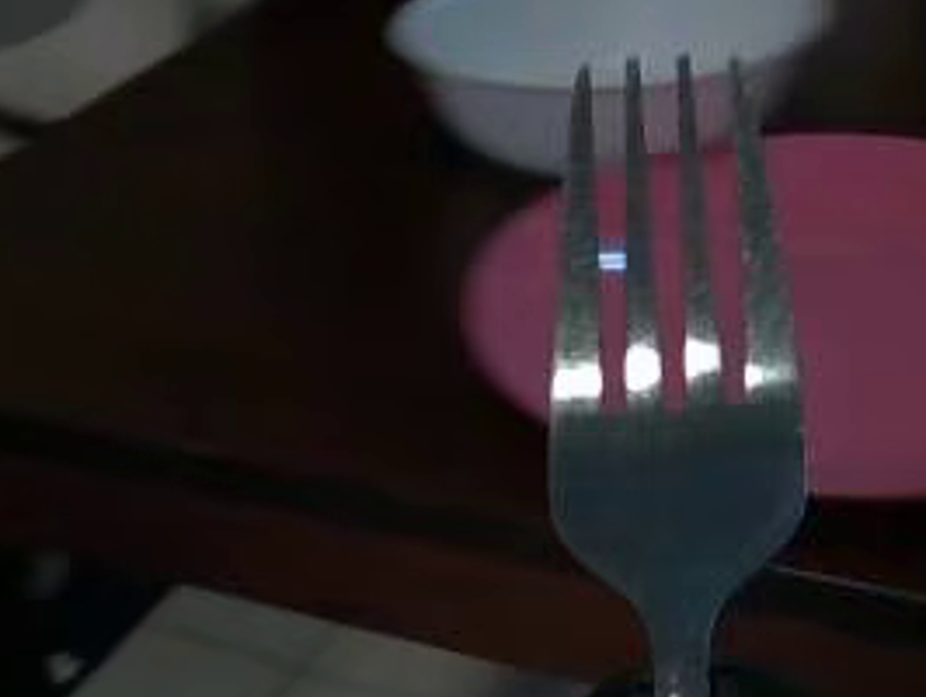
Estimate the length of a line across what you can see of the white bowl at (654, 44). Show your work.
True size ≈ 14.4 cm
Opposite edges: (425, 87), (829, 13)
Apparent size = √((829 - 425)² + (87 - 13)²) = 411 px
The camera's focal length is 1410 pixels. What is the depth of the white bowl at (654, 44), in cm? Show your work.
Distance from the camera = focal length · true size / apparent size = 1410 · 14.4 / 411 = 49.4 cm
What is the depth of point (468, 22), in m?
0.543
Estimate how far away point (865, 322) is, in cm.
39.3
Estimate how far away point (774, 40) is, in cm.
51.8
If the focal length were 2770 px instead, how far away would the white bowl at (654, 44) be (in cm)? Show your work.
Distance from the camera = focal length · true size / apparent size = 2770 · 14.4 / 411 = 97.1 cm
